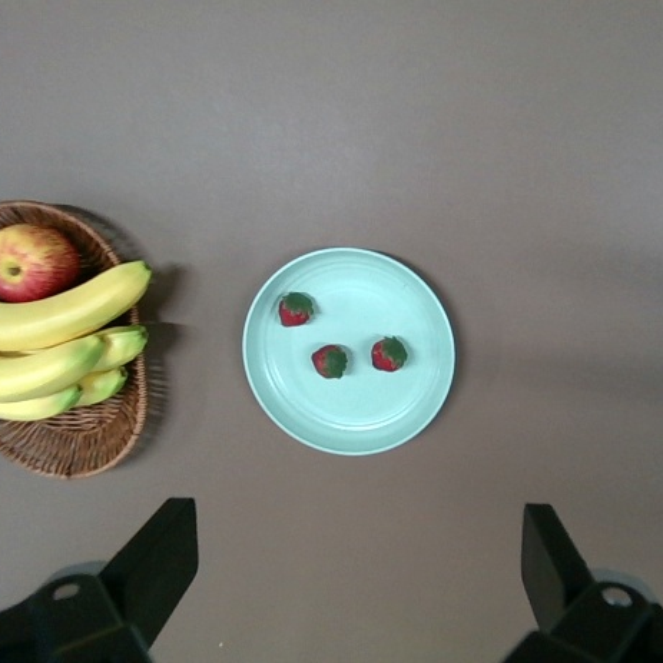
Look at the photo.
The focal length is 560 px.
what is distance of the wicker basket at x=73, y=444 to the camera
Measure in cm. 58.0
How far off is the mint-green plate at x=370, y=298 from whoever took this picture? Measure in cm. 51.9
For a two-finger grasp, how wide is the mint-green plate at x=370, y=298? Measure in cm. 19.7
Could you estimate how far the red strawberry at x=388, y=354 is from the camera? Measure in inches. 19.6
